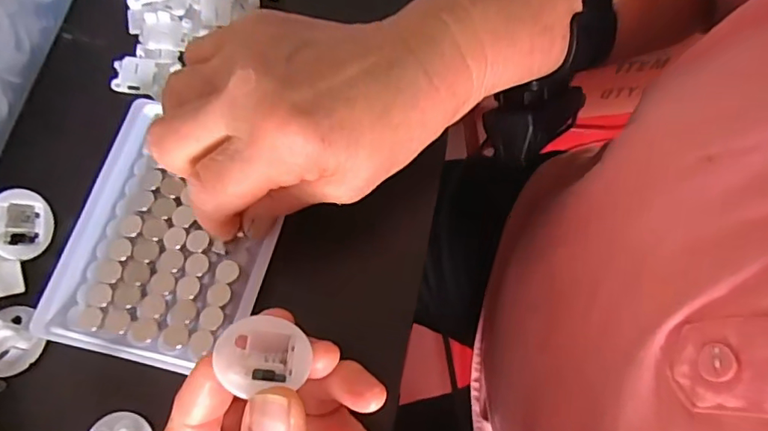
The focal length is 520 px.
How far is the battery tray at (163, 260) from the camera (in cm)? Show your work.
Endpoints: (159, 104), (47, 341)
Physical size ≈ 13.2 cm
Size in the image = √((159 - 47)² + (341 - 104)²) = 262 px
Distance from the camera = focal length · physical size / size in the image = 520 · 13.2 / 262 = 26.2 cm
